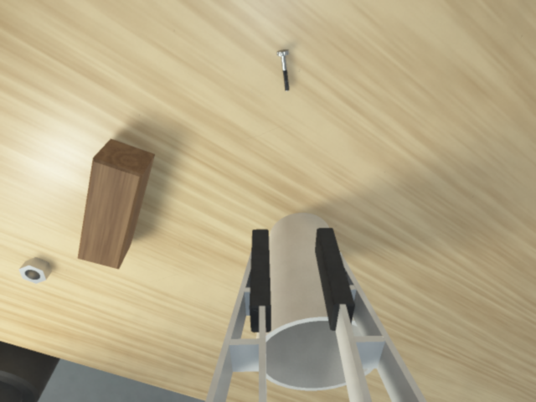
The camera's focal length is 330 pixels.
Prompt: How far in front of the end effector tip, along its axis, is the bolt?
a) 238 millimeters
b) 517 millimeters
c) 109 millimeters
Response: c

Prompt: Project the fingertip-to-cup vector onto the approach axis: how long is it? Measure in mm.
Response: 20 millimeters

Prompt: Which of the two, the block or the nut, is closer to the fingers of the gripper?
a) the nut
b) the block
Response: b

